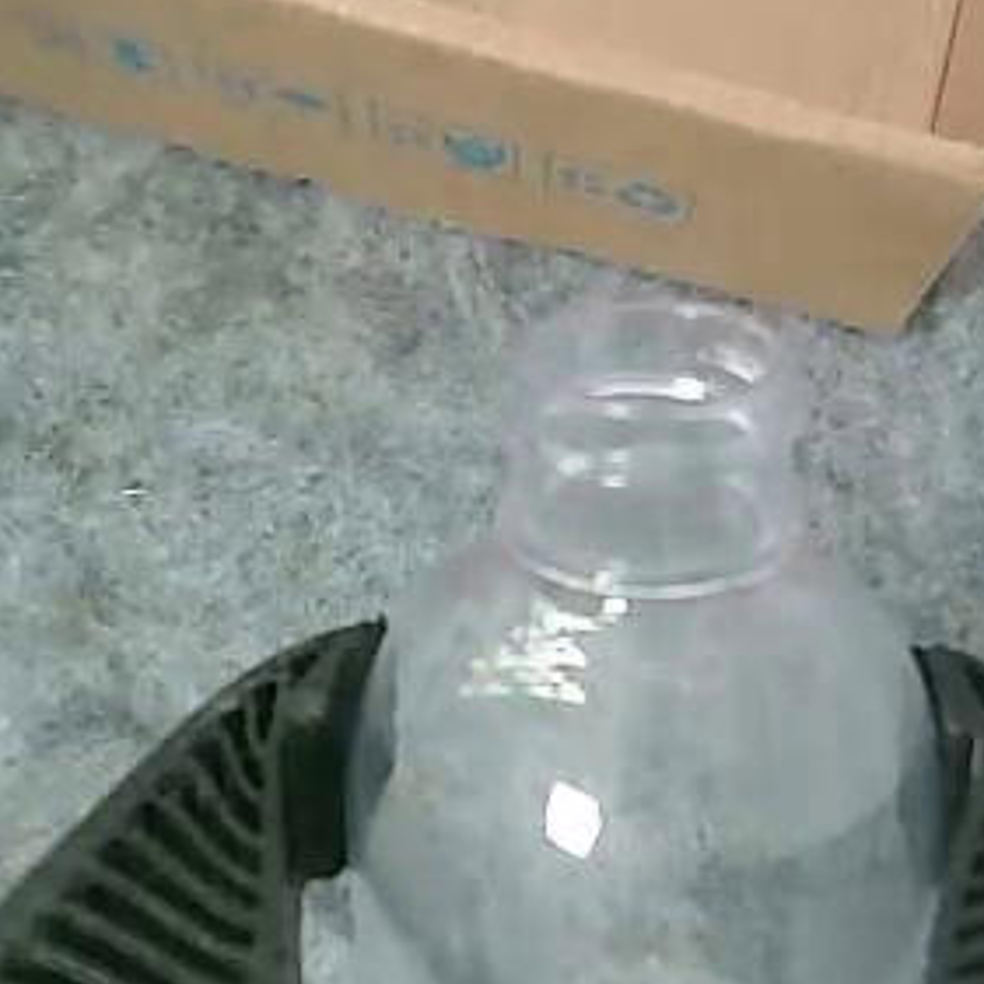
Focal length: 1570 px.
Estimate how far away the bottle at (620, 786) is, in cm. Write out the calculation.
Actual size ≈ 4.6 cm
Endpoints: (351, 786), (936, 786)
Size in pixels = 936 - 351 = 585 px
Distance from the camera = focal length * actual size / size in pixels = 1570 * 4.6 / 585 = 12.3 cm
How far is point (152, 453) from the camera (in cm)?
21.4
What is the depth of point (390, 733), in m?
0.12
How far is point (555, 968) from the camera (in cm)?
12.2
